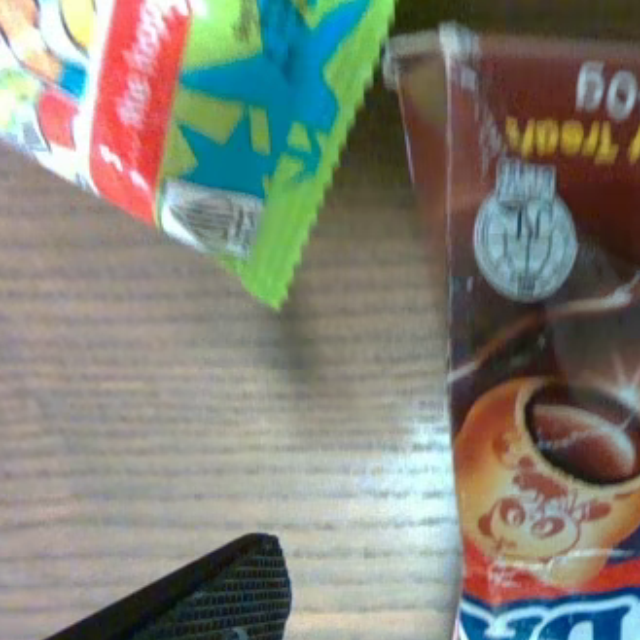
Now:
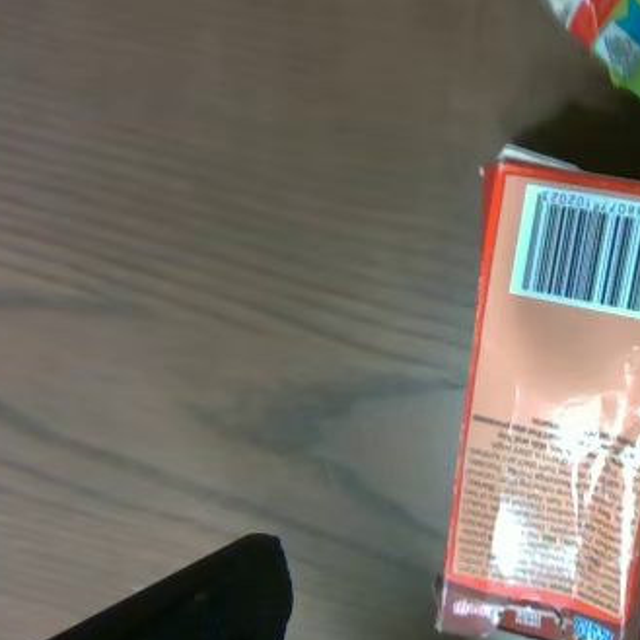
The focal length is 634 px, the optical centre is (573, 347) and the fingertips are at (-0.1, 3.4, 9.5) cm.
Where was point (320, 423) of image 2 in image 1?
out of view
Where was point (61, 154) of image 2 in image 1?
out of view
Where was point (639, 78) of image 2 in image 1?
[263, 260]
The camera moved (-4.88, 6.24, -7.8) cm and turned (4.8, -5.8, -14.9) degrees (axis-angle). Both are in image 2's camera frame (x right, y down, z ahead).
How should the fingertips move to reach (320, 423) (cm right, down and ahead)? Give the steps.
In image 1: out of view, so can't triangulate
Estimated depth ~ 23.6 cm
Right of the camera = (x - centre x) * depth / focal length = (320 - 573) * 23.6 / 634 = -9.4 cm
Down from the camera = (y - centre y) * depth / focal length = (423 - 347) * 23.6 / 634 = 2.8 cm
Offset = (right, down, depth) - fingertips = (-9.4, 2.8, 23.6) - (-0.1, 3.4, 9.5) = (-9.3, -0.6, 14.1) cm
Between the fingers? no
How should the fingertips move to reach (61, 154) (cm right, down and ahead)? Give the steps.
In image 1: out of view, so can't triangulate
Estimated depth ~ 22.9 cm
Right of the camera ~ -18.8 cm
Down from the camera ~ -7.1 cm
Offset = (right, down, depth) - fingertips = (-18.8, -7.1, 22.9) - (-0.1, 3.4, 9.5) = (-18.7, -10.5, 13.4) cm
Between the fingers? no
